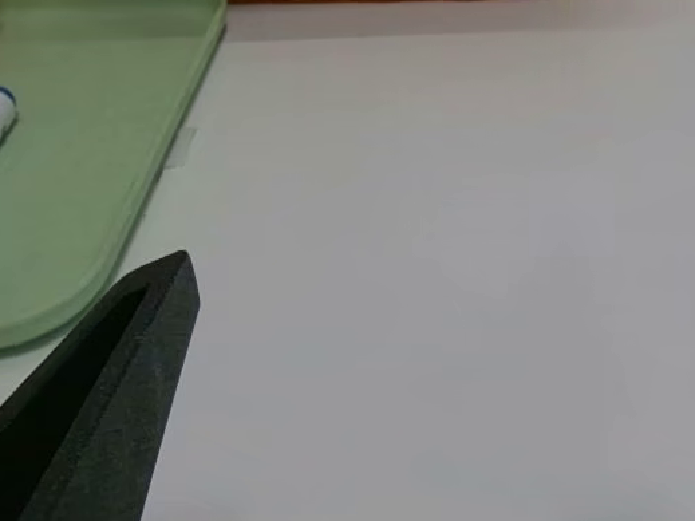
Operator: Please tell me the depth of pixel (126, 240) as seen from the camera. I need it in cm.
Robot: 31.6 cm
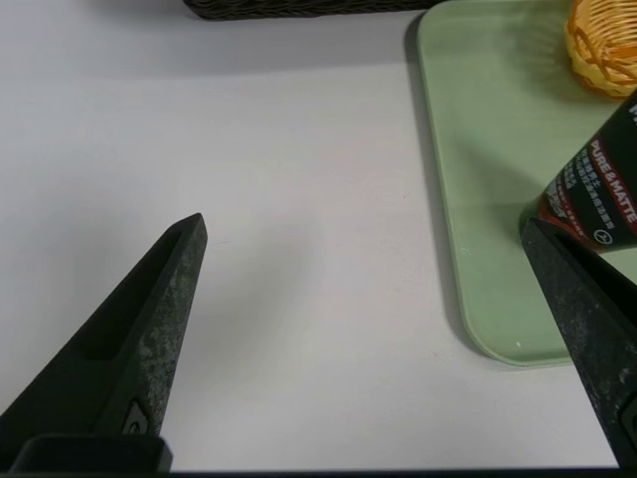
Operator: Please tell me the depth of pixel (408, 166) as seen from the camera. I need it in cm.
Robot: 29.6 cm
